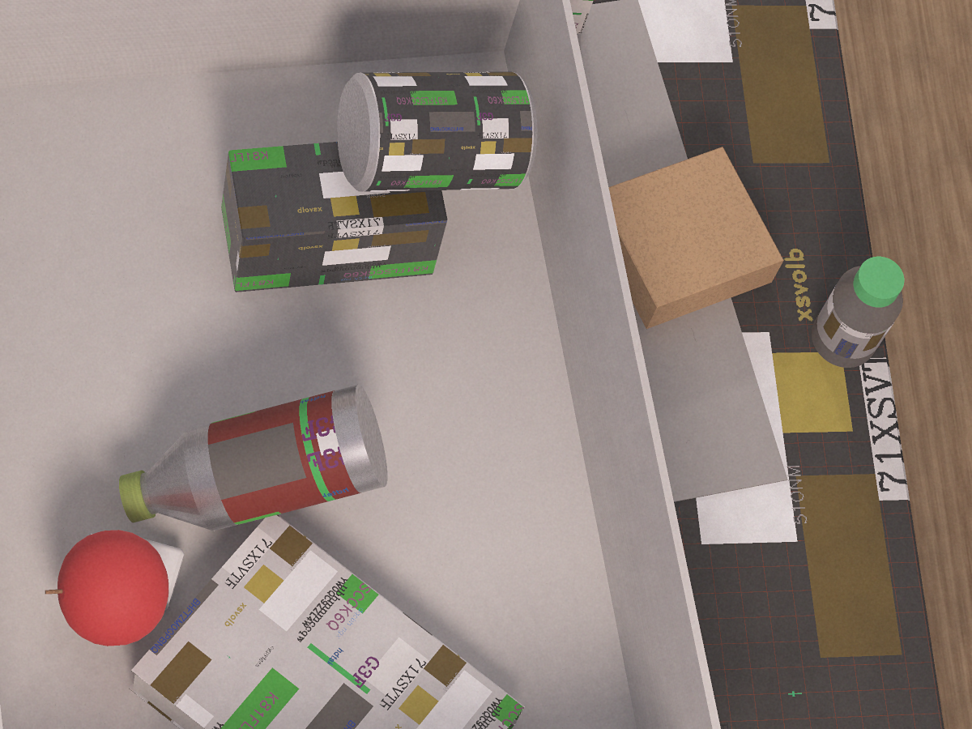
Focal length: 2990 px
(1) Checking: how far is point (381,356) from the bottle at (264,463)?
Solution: ~0.17 m
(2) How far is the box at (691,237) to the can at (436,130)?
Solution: ~0.21 m
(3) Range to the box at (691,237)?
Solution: ~1.96 m
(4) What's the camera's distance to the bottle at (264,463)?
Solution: ~1.79 m
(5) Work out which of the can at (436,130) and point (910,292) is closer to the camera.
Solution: the can at (436,130)
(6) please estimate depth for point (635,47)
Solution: ~2.05 m
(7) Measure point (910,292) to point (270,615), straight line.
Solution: ~1.20 m
